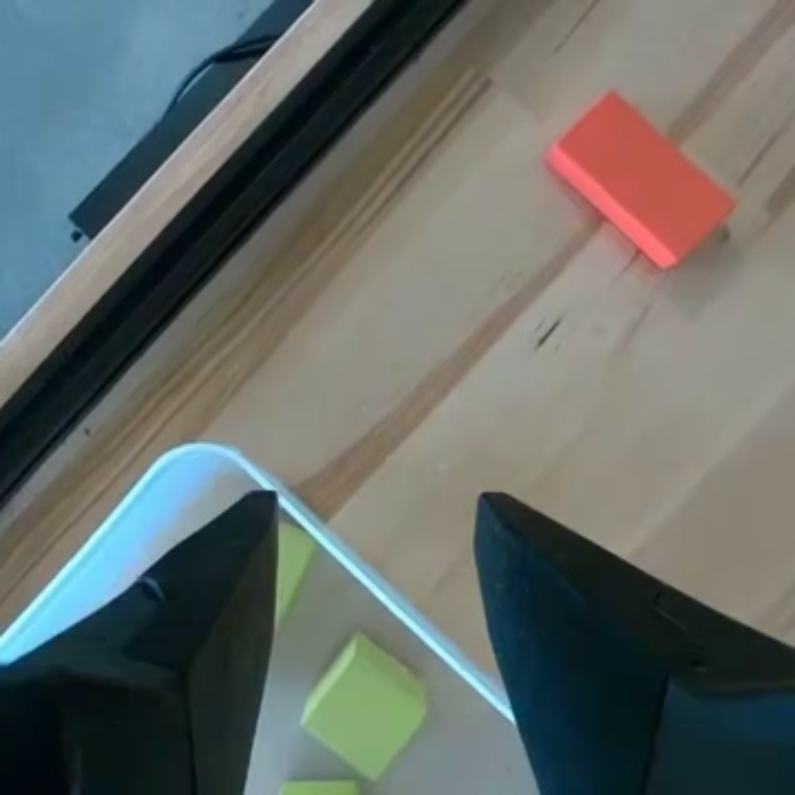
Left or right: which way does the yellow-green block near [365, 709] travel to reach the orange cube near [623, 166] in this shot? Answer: right
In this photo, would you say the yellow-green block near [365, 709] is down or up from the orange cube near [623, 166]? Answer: down
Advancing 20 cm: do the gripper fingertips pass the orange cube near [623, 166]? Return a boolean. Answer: True
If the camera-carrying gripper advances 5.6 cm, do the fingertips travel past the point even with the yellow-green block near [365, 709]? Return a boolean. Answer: False
